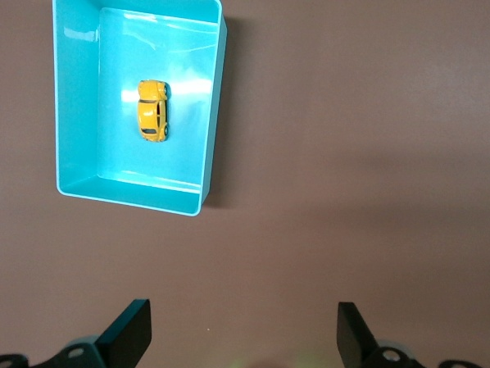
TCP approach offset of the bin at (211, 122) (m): 0.368
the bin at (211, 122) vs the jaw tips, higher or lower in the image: higher
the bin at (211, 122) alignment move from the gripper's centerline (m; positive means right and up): (-0.077, 0.157)
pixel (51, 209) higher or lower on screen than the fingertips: higher
